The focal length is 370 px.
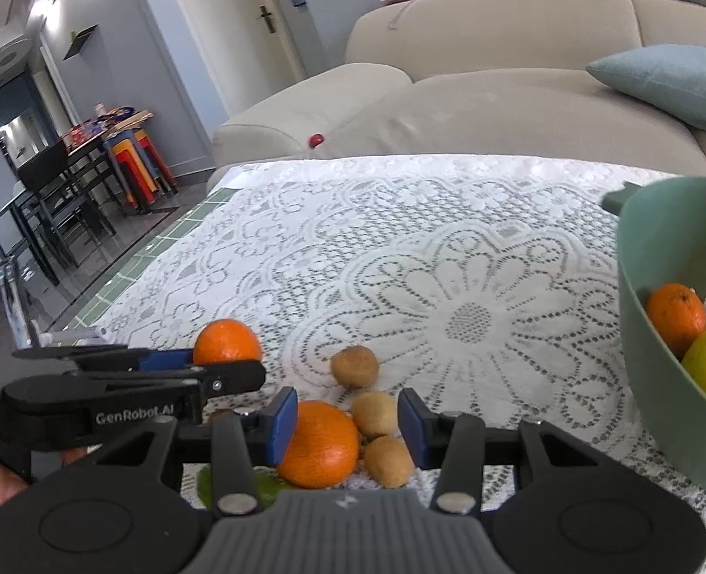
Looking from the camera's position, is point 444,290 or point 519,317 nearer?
point 519,317

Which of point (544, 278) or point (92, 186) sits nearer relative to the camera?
point (544, 278)

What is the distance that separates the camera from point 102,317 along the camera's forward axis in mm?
423

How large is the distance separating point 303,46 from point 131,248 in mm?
1963

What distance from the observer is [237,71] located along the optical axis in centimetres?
221.0

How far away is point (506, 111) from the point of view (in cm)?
52.7

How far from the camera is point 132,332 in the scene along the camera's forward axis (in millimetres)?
364

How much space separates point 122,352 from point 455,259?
0.25m

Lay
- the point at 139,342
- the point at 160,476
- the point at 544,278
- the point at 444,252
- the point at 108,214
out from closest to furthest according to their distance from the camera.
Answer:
1. the point at 160,476
2. the point at 544,278
3. the point at 444,252
4. the point at 139,342
5. the point at 108,214

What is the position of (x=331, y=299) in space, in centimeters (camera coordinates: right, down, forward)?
(-1.7, 1.0, 29.9)

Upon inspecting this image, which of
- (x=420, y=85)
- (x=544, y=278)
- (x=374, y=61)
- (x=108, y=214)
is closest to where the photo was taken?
(x=544, y=278)

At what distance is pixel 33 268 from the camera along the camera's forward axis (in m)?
2.68

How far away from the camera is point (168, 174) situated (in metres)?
2.42

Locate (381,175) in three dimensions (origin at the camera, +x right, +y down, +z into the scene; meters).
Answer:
(0.036, -0.142, 0.462)

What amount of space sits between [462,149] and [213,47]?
233.1 cm

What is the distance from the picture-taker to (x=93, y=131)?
2.29 metres

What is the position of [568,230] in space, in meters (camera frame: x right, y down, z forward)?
(0.182, -0.051, 0.277)

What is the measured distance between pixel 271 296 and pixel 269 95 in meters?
2.66

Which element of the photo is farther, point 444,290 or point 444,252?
point 444,252

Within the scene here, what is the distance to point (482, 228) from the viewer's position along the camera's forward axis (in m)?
0.31

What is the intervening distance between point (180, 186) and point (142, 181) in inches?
13.39

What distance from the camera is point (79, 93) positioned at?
2.40 m

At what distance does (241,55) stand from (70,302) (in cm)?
203.4
